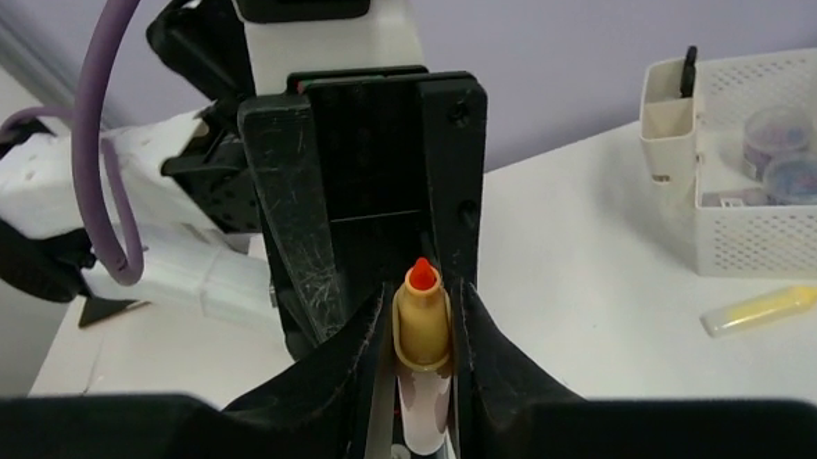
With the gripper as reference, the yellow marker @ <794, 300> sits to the right.
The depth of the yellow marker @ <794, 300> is 46.6 cm.
